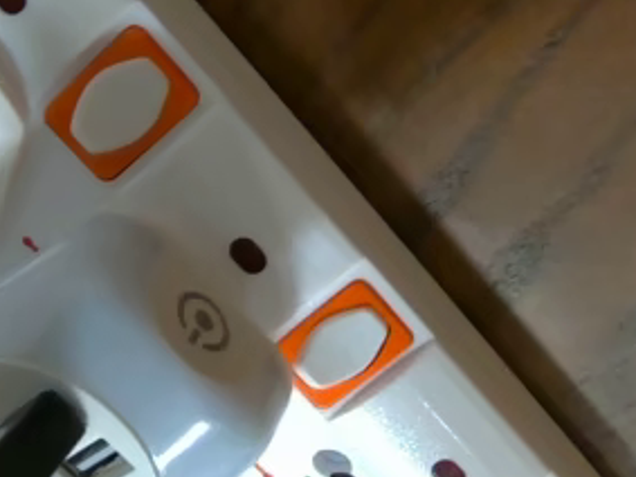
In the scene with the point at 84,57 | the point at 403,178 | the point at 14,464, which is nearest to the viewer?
the point at 14,464

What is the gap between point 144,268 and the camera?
3.96 inches

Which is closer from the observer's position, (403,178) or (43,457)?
(43,457)

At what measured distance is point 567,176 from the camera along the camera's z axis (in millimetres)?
128

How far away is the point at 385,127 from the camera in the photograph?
0.429ft

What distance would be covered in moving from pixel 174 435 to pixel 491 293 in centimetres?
7.0

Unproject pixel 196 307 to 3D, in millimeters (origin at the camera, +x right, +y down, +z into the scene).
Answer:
(-17, 10, 103)

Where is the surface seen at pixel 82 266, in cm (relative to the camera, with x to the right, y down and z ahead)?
(-3.2, 0.4, 9.8)

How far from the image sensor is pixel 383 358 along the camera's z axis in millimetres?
126

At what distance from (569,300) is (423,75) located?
0.050 meters

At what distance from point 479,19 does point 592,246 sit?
4.5 cm

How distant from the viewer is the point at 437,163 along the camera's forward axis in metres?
0.131

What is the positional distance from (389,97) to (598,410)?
7.6 centimetres

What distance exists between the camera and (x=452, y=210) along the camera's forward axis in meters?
0.135

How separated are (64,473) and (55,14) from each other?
7.0 centimetres

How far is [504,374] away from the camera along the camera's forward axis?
141 mm

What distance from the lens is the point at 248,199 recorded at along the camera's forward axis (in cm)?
11.9

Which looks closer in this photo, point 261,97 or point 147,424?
point 147,424

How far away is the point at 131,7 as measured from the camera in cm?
11.2

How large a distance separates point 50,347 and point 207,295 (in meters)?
0.023

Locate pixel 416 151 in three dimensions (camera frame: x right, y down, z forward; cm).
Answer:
(1.7, -1.5, 13.1)

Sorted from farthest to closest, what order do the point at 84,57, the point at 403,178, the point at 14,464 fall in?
the point at 403,178 → the point at 84,57 → the point at 14,464

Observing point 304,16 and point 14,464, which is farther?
point 304,16
